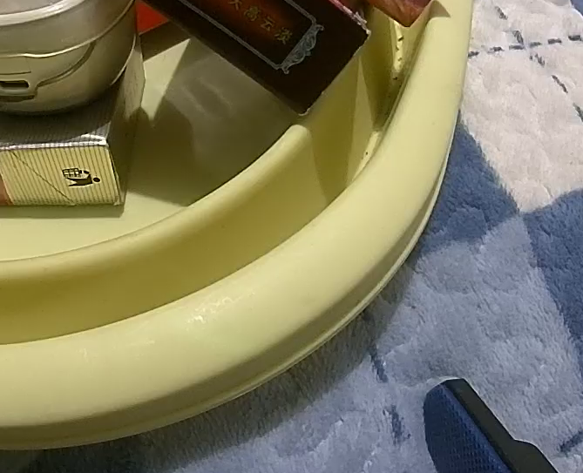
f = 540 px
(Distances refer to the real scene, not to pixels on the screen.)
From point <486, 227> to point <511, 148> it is 4 cm.
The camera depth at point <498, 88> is 18 cm.
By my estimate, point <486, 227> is 16 cm from the camera.
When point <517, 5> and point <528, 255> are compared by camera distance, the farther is point <517, 5>.
